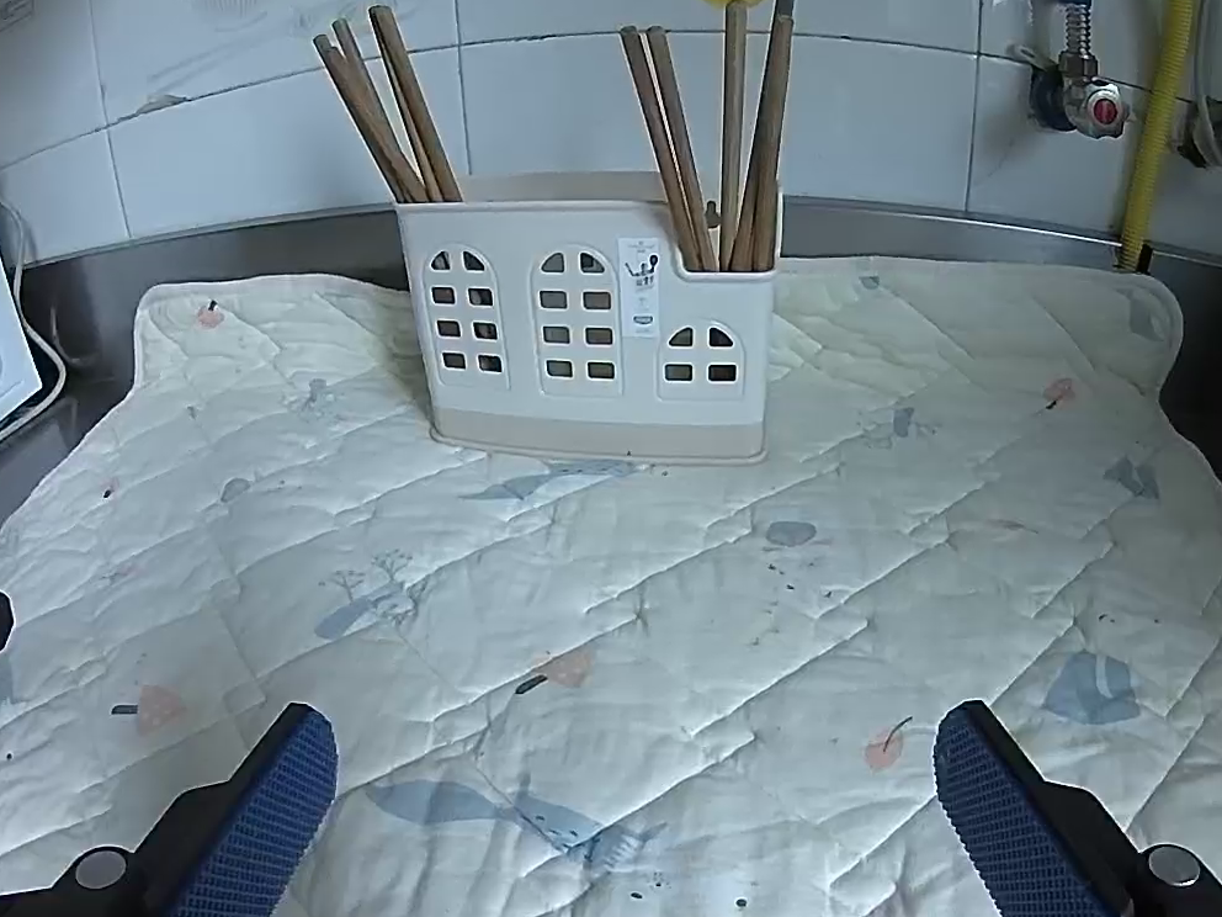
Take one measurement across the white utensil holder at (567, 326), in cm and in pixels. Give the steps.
Physical size ≈ 15.6 cm
Edges: (584, 174), (584, 457)
Size in pixels = 457 - 174 = 283 px
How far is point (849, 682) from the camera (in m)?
0.28
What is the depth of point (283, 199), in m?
0.50
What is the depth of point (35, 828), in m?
0.21
